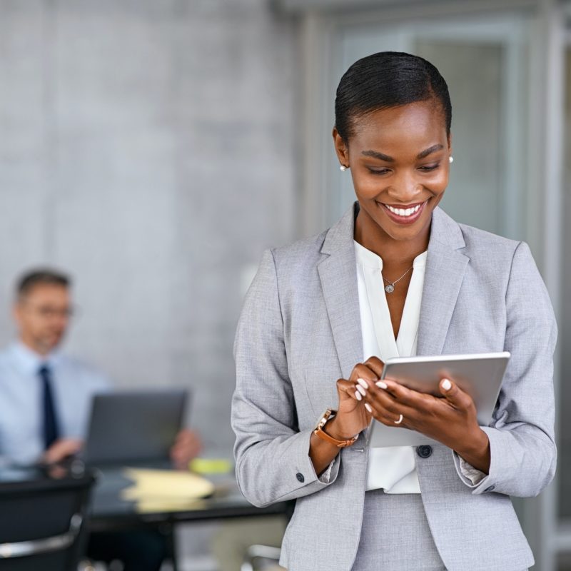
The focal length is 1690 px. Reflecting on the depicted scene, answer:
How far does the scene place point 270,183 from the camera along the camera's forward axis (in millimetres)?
9771

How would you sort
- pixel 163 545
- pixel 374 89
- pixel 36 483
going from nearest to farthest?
pixel 374 89 → pixel 36 483 → pixel 163 545

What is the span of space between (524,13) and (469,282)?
5954 millimetres

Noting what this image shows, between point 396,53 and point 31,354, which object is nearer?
point 396,53

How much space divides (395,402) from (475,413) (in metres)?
0.12

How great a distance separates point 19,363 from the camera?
7.52 meters

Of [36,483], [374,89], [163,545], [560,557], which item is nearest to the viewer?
[374,89]

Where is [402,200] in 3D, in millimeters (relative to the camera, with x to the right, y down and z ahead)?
(163, -119, 2361)

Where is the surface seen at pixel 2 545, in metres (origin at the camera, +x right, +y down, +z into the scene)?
(-0.80, 0.73, 4.77)

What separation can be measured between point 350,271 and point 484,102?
576 cm

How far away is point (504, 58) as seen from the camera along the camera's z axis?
326 inches

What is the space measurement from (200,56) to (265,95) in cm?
47

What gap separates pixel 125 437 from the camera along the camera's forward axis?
6.45 meters

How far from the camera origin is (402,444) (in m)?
2.39

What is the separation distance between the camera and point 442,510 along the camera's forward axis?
2.44 metres

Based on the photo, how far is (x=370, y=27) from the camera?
29.9ft

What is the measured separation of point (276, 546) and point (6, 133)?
2.89 meters

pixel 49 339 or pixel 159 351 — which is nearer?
pixel 49 339

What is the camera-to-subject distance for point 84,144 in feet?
29.8

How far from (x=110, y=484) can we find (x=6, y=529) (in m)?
1.26

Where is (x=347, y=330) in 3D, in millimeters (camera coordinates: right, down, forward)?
(93, 66, 2514)

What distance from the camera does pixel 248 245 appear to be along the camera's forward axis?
31.9ft
